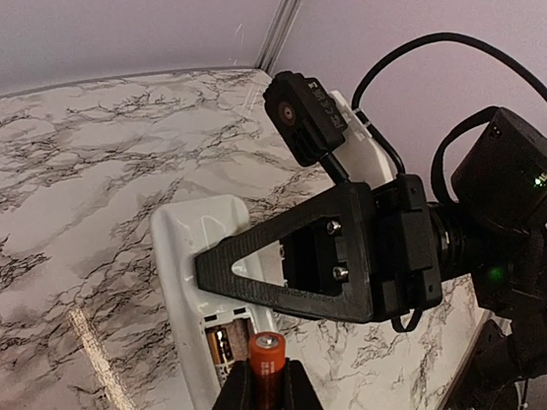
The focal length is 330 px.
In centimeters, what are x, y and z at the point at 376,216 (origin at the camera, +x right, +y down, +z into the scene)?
(5.0, 0.5, 15.5)

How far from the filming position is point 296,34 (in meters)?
0.722

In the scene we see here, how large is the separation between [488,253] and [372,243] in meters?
0.111

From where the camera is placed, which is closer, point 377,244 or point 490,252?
point 377,244

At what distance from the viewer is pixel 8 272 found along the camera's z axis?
0.825 feet

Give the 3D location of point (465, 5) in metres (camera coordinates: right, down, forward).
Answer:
(0.339, -0.346, 0.444)

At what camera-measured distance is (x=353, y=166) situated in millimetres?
186

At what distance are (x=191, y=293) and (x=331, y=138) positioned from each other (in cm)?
10.7

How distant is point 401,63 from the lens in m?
0.570

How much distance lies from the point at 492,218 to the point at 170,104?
50.4cm

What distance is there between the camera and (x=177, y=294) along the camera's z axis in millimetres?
139

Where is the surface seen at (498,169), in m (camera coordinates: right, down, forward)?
(0.124, -0.019, 0.155)

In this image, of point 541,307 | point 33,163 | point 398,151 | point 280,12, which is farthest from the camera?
point 280,12

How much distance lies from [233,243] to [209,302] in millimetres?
28

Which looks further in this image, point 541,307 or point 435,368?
point 435,368

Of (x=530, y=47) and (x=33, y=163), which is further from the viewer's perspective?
(x=530, y=47)

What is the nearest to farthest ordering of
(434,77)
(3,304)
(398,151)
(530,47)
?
(3,304) → (530,47) → (434,77) → (398,151)

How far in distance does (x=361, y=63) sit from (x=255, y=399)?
2.216ft

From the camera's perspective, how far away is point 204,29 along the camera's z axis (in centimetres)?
61.4

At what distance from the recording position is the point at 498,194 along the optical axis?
0.157 meters

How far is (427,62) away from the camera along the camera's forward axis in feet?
1.752

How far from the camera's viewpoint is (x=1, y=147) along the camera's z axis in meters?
0.337

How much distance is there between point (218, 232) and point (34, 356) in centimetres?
22.8
